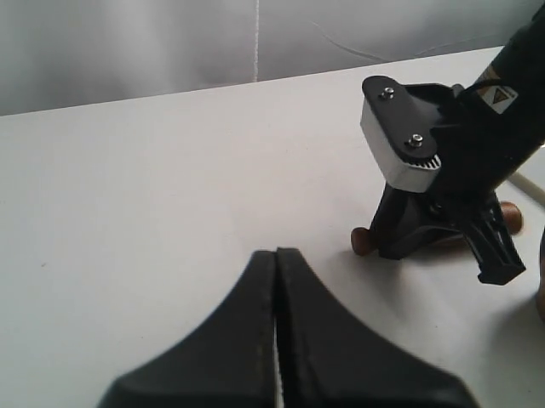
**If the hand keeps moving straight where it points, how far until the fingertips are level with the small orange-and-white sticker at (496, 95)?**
14.1 centimeters.

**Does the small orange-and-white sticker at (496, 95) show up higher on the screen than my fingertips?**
Yes.

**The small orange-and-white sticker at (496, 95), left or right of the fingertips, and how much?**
It comes to 12.6 centimeters to the right.

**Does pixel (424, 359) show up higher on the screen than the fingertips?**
No.

